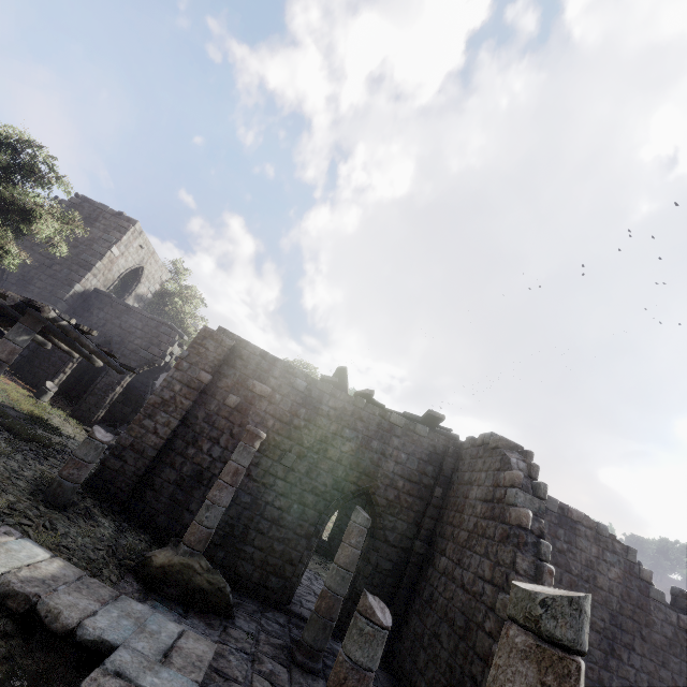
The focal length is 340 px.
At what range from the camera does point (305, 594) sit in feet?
41.1

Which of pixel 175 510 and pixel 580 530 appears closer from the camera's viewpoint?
pixel 175 510

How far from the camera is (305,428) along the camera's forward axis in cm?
1224

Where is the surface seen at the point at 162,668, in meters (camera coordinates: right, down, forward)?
(-2.51, 4.50, 4.76)

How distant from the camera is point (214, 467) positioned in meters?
11.3

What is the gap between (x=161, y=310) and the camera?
26344mm

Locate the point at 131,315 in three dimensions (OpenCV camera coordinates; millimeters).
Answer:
(-12209, -1638, 19781)

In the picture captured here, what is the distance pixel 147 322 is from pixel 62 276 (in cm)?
495

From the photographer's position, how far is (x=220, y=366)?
12.5 meters

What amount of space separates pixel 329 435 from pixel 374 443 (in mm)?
1653

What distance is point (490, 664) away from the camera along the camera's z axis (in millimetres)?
6266

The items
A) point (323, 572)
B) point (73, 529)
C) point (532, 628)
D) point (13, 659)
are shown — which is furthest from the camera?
point (323, 572)

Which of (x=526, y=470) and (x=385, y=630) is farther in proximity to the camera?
(x=526, y=470)

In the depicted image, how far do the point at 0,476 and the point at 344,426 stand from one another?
901 centimetres

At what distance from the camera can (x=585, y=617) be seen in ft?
7.72

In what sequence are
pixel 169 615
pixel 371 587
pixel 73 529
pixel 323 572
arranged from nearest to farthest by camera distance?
1. pixel 169 615
2. pixel 73 529
3. pixel 371 587
4. pixel 323 572

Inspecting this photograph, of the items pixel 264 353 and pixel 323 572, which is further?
pixel 323 572

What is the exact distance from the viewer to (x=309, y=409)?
12.5 m

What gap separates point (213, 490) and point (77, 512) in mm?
3394

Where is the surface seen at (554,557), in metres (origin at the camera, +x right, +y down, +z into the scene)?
(7.16, 7.27, 11.66)

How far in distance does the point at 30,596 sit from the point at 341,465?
8.33 meters

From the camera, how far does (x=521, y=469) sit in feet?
27.9

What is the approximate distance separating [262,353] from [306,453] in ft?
13.1
